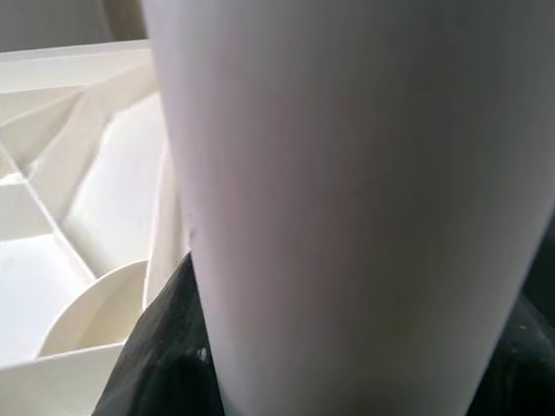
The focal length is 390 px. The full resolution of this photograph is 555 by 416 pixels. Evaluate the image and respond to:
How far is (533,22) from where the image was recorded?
3.9 cm

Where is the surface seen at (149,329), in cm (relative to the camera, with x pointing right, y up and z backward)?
(-2.0, -1.9, -6.3)

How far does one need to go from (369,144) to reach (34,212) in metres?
0.22

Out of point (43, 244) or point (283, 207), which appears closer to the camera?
point (283, 207)

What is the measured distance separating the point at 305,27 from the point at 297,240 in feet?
0.08

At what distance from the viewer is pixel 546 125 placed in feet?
0.16

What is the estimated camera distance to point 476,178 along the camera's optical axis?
0.154 feet

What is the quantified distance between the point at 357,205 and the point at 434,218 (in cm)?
1.0

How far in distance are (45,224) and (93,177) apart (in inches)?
1.80

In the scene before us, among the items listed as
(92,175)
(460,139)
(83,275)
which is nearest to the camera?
(460,139)

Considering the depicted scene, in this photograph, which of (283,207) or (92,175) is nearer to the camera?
(283,207)

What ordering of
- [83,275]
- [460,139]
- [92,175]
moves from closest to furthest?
[460,139], [83,275], [92,175]

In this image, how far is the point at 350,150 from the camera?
1.71 inches

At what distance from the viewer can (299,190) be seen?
1.82 inches

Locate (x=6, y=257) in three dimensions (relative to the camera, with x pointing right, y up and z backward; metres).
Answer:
(-0.124, -0.023, -0.182)

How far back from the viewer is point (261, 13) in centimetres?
3.7

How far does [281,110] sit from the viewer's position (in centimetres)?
4.2

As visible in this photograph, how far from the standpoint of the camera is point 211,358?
61 millimetres

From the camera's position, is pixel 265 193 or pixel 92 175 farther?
pixel 92 175

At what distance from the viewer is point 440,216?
48 millimetres

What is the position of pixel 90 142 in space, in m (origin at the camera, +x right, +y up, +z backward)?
(-0.135, 0.048, -0.284)

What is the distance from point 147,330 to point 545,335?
0.06m
